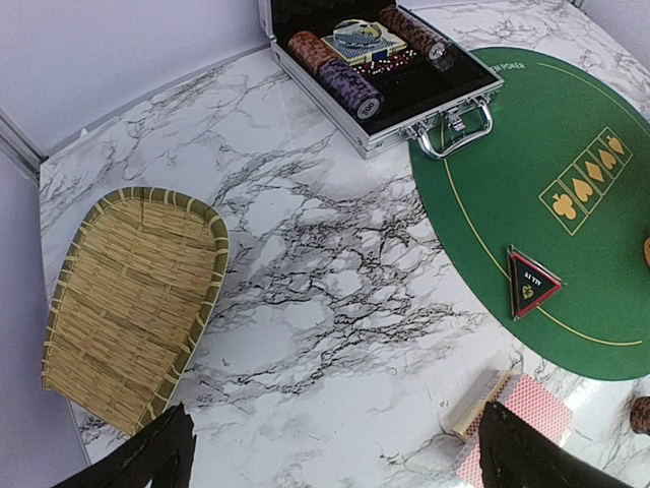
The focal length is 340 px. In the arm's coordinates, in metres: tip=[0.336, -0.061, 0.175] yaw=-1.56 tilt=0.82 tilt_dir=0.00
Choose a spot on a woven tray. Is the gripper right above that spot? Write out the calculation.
Woven tray: pixel (138, 285)
Where the gripper would land: (333, 402)
Offset right in the picture ≈ -0.176 m
Offset up in the picture ≈ 0.093 m
Picture right, in the arm's axes = (cos(yaw), sin(yaw)) = (cos(-1.56), sin(-1.56)) = (0.011, -1.000)
Picture up, in the arm's axes = (-sin(yaw), cos(yaw)) = (1.000, 0.011)
Move = offset right × picture right + offset up × picture up = -0.176 × (0.011, -1.000) + 0.093 × (1.000, 0.011) = (0.091, 0.177) m
Target = tip + move = (0.336, -0.061) + (0.091, 0.177) = (0.427, 0.116) m
Length of the move = √(0.091² + 0.177²) = 0.199 m
Lined up (within 0.02 m)? 0.199 ≥ 0.02, so no
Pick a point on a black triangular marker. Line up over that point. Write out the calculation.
Black triangular marker: pixel (533, 284)
Where the gripper would land: (333, 402)
Offset right in the picture ≈ 0.184 m
Offset up in the picture ≈ 0.089 m
Picture right, in the arm's axes = (cos(yaw), sin(yaw)) = (cos(-1.56), sin(-1.56)) = (0.011, -1.000)
Picture up, in the arm's axes = (-sin(yaw), cos(yaw)) = (1.000, 0.011)
Move = offset right × picture right + offset up × picture up = 0.184 × (0.011, -1.000) + 0.089 × (1.000, 0.011) = (0.091, -0.183) m
Target = tip + move = (0.336, -0.061) + (0.091, -0.183) = (0.427, -0.244) m
Length of the move = √(0.091² + (-0.183)²) = 0.204 m
Lined up before the move (within 0.02 m)? 0.204 ≥ 0.02, so no
